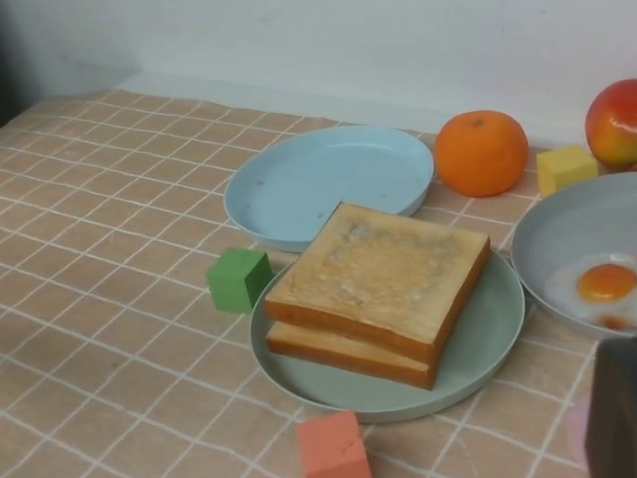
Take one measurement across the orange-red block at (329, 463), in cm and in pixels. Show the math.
Real size ≈ 3.5 cm
Edges: (303, 470), (367, 454)
Size in pixels = sqrt((367 - 303)^2 + (470 - 454)^2) = 66 px
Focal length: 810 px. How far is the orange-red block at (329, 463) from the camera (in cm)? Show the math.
Depth = focal length * real size / size in pixels = 810 * 3.5 / 66 = 43.0 cm
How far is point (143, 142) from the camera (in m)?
0.87
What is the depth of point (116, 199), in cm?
78.2
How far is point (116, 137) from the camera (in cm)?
89.2
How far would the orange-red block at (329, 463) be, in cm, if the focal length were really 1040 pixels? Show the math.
Depth = focal length * real size / size in pixels = 1040 * 3.5 / 66 = 55.2 cm
